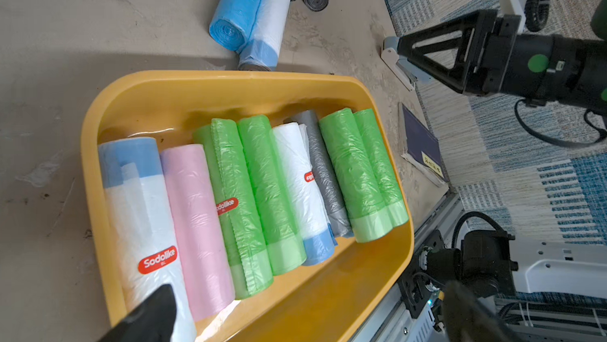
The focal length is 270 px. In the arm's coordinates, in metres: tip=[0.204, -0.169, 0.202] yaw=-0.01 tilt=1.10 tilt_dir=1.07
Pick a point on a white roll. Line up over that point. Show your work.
White roll: pixel (145, 215)
Spot straight below the gripper: (151, 282)
Offset right in the image ≈ -0.026 m
Offset up in the image ≈ 0.041 m
Image right, in the arm's axes = (cos(yaw), sin(yaw)) = (cos(-0.01), sin(-0.01)) = (1.000, -0.010)
Image up, in the arm's axes = (-sin(yaw), cos(yaw)) = (0.010, 1.000)
Move = offset right · image right + offset up · image up = -0.026 · (1.000, -0.010) + 0.041 · (0.010, 1.000) = (-0.026, 0.041) m
Target = tip + move = (0.204, -0.169) + (-0.026, 0.041) = (0.178, -0.128) m
Length of the move = √((-0.026)² + 0.041²) = 0.049 m
Already lined up (within 0.02 m)? 0.049 ≥ 0.02, so no
